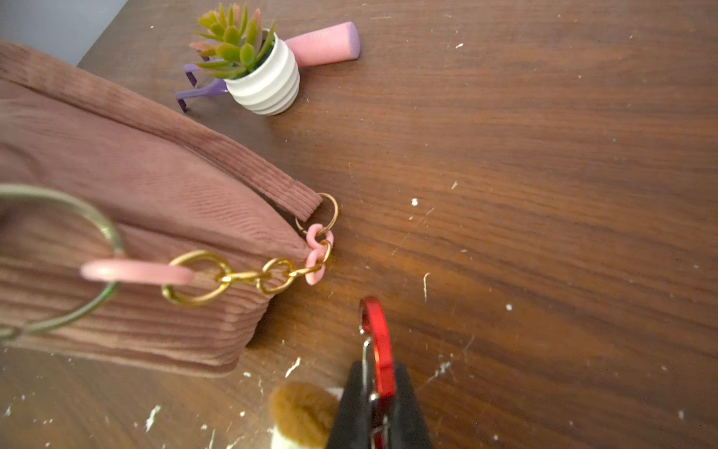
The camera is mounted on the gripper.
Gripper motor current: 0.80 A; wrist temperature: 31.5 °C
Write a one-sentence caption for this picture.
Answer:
A dusky pink bag with a gold and pink chain rests on a wooden surface near a small potted succulent.
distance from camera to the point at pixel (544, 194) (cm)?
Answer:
14.4 cm
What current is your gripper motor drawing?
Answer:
My gripper motor is drawing 0.80 A.
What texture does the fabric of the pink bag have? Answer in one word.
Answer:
Ribbed
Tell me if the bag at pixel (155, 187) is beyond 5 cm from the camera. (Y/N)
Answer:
Y
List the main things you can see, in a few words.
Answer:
Pink bag with chain, potted succulent, pink cylinder, purple object, red clip
